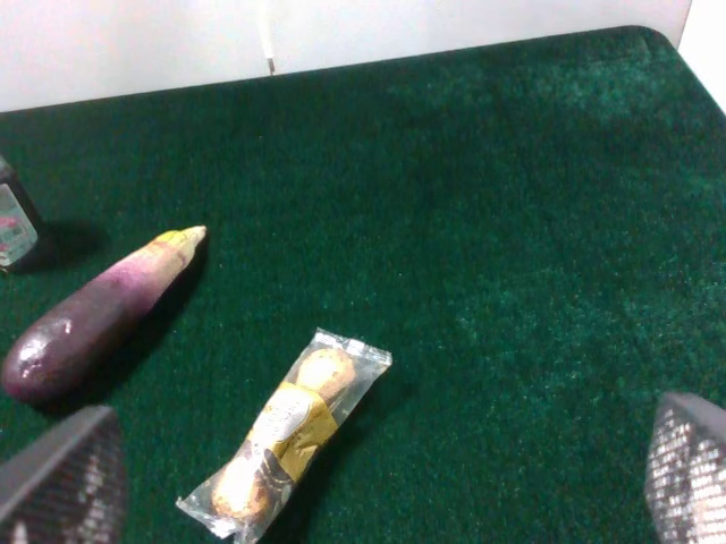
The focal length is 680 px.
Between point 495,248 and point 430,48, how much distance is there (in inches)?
10.67

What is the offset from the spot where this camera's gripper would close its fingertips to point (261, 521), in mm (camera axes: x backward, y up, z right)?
(-238, -97, -56)

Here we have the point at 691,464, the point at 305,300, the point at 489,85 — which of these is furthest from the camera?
the point at 489,85

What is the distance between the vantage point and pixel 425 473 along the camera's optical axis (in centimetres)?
39.3

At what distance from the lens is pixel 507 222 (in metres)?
0.518

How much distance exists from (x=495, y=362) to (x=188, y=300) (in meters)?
0.220

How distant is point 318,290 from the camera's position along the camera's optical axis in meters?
0.489

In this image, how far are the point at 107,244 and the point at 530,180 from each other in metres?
0.337

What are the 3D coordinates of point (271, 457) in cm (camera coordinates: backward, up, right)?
(-36.7, -9.7, -4.8)

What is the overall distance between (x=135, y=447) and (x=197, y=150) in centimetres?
28.6

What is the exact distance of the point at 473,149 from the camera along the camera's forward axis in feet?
1.894

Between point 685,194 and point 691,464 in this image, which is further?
point 685,194

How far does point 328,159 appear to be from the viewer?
585 mm

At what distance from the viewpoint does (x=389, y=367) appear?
44.2 cm

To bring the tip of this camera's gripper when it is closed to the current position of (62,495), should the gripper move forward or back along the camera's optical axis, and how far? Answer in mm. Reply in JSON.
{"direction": "back", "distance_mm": 19}

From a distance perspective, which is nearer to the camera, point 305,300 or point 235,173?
point 305,300

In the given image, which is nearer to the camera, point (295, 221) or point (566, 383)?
point (566, 383)

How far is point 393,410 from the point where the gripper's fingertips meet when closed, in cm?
30.6

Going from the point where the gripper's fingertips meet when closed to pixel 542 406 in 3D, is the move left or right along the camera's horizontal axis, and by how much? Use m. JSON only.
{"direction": "right", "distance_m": 0.105}

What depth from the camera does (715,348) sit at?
0.431 metres

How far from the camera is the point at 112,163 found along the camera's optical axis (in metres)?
0.603

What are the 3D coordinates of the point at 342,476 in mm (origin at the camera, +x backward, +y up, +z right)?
(-396, -116, -11)

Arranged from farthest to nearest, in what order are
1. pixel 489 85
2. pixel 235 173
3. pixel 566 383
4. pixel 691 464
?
pixel 489 85 > pixel 235 173 > pixel 566 383 > pixel 691 464

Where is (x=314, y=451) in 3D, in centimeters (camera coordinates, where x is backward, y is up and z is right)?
(-39.6, -10.1, -2.7)

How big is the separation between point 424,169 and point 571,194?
0.118 meters

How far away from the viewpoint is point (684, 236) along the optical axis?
49.4 cm

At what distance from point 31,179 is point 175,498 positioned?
34.3 centimetres
